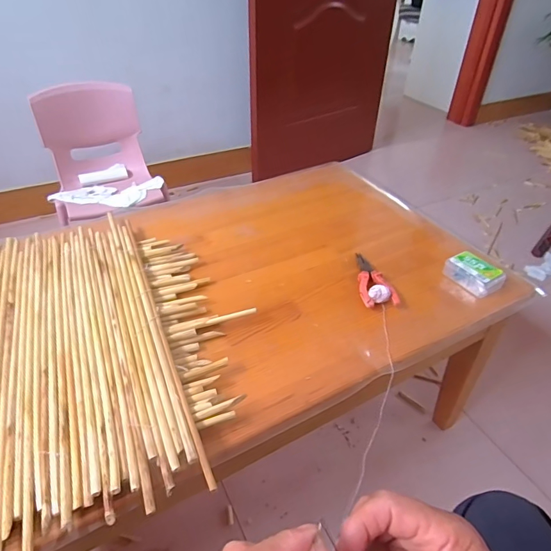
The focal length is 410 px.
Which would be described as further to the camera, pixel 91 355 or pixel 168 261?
pixel 168 261

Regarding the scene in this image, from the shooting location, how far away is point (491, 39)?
6.435ft

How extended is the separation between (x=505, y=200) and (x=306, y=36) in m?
1.017

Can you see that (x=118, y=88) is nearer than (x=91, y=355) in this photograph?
No

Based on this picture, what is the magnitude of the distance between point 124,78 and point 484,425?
1.701 metres

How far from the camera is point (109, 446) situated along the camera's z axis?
1.490 feet

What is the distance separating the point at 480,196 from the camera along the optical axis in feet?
5.612

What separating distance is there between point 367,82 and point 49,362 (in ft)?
5.528

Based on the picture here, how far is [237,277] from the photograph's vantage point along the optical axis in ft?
2.361

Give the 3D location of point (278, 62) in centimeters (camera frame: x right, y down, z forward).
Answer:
(1.0, -76.0, 147.8)

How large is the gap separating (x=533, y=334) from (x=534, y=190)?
84.4 cm

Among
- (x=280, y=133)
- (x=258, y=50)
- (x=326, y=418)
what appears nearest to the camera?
(x=326, y=418)

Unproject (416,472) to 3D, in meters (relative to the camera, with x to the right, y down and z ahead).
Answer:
(0.300, 0.418, 0.878)

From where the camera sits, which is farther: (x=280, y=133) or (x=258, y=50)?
(x=280, y=133)

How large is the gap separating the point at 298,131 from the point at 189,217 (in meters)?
1.019

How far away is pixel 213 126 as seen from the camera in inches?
69.19

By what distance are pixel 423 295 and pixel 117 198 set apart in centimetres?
88.3

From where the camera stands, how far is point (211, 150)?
181.9cm

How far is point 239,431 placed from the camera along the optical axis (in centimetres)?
50.8

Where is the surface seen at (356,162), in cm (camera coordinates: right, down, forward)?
(41.8, -58.3, 213.6)

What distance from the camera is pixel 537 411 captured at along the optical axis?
1133 millimetres

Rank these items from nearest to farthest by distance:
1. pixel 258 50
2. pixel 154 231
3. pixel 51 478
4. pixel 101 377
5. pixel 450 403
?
pixel 51 478 < pixel 101 377 < pixel 154 231 < pixel 450 403 < pixel 258 50

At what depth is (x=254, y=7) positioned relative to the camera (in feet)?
4.402
